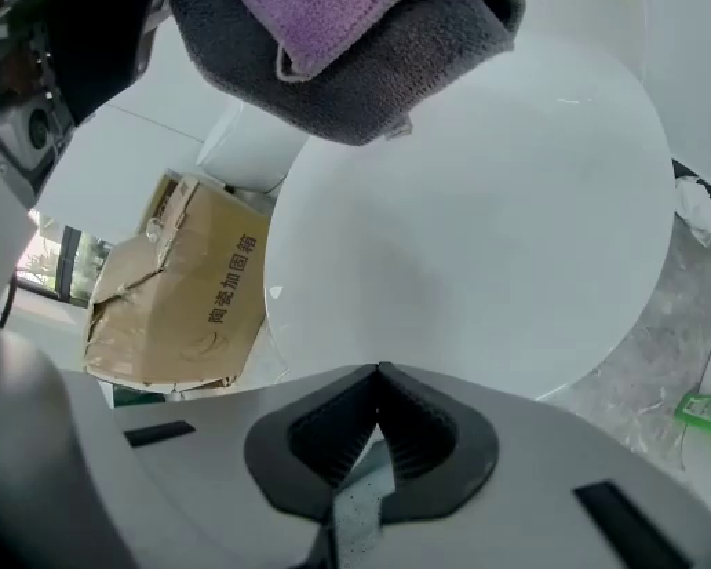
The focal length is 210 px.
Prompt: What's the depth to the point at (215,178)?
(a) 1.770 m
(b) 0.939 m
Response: b

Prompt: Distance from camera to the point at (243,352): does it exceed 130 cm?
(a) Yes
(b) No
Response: b

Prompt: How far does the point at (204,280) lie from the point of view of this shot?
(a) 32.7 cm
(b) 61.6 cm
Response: b

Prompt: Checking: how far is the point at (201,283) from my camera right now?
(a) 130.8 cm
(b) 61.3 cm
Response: b

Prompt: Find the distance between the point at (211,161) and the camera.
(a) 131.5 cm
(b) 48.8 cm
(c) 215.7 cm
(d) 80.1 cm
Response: d

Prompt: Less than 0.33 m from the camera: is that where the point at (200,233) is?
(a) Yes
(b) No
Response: b

